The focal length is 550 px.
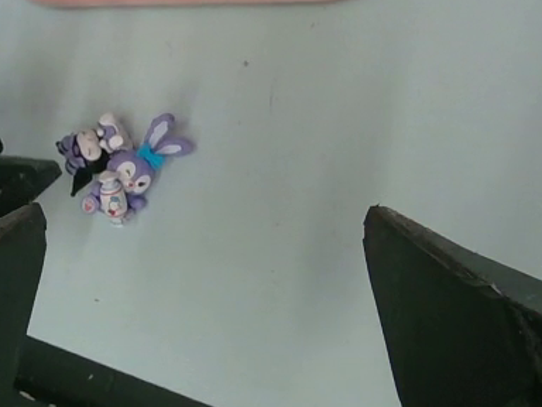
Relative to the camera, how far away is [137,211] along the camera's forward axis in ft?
1.386

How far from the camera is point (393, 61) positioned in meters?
0.389

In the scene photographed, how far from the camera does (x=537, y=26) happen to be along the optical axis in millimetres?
369

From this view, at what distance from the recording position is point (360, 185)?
385 mm

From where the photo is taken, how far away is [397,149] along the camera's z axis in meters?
0.382

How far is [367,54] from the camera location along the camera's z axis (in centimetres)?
39.4

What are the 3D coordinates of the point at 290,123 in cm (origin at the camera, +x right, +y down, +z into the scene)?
(1.3, -5.8, 40.2)

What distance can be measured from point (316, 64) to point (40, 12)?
264 mm

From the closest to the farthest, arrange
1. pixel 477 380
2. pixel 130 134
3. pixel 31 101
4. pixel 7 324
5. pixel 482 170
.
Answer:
pixel 477 380, pixel 7 324, pixel 482 170, pixel 130 134, pixel 31 101

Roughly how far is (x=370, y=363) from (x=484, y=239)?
0.106 meters

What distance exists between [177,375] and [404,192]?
20.3 cm

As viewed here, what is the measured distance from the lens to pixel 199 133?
16.49 inches

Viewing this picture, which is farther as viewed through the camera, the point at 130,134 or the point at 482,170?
the point at 130,134

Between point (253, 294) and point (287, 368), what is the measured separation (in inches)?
2.08

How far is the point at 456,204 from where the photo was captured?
0.369 metres

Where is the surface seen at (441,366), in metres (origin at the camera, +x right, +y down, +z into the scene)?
(0.031, 0.030, 0.109)

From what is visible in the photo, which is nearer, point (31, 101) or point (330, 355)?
point (330, 355)

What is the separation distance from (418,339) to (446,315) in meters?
0.016

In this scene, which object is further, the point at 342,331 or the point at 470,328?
the point at 342,331

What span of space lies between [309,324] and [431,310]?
0.277 meters

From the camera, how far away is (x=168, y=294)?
0.409 m

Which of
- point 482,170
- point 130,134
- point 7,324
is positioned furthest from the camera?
point 130,134

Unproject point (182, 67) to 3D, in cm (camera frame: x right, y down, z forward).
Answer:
(-7.0, -10.9, 42.9)
